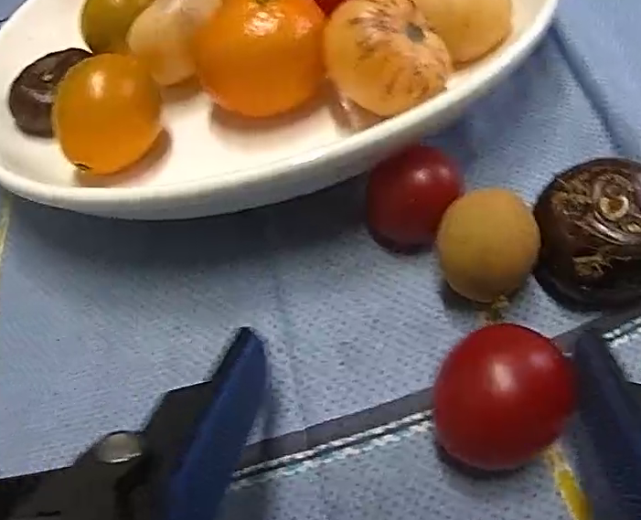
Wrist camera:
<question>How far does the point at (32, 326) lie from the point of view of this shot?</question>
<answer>16.8 cm</answer>
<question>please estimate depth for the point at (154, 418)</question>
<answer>9.1 cm</answer>
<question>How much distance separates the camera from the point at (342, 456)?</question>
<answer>12.9 cm</answer>
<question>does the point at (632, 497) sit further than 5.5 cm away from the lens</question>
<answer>yes</answer>
